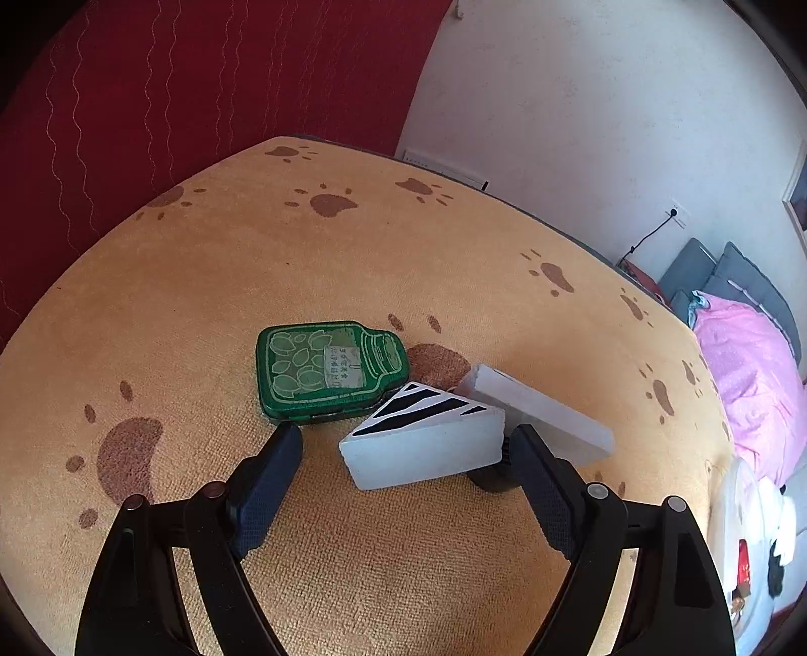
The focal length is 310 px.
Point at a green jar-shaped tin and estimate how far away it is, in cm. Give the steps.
Position in the image: (328, 374)
Opposite edges: (257, 377), (408, 365)
Size in the image = sqrt((408 - 257)**2 + (377 - 365)**2) = 151 px
Actual size ~ 6.4 cm
Depth = focal length * actual size / size in the image = 310 * 6.4 / 151 = 13.1 cm
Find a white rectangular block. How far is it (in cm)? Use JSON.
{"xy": [539, 409], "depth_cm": 12.8}
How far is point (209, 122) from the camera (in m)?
0.215
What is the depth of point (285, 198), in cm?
23.1
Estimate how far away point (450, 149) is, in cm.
120.4
